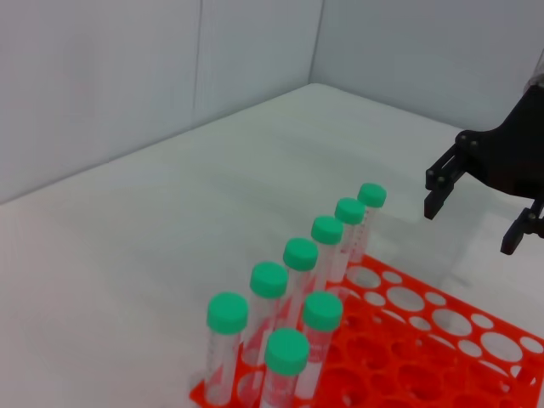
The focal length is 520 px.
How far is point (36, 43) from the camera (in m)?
0.474
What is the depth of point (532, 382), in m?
0.356
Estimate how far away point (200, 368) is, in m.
0.377
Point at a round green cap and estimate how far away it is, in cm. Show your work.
Position in the image: (287, 348)
Edge pixels: (281, 375), (292, 329)
Size in pixels = √((292 - 281)² + (375 - 329)²) = 47 px
True size ≈ 2.2 cm
Depth = focal length · true size / size in pixels = 520 · 2.2 / 47 = 24.3 cm
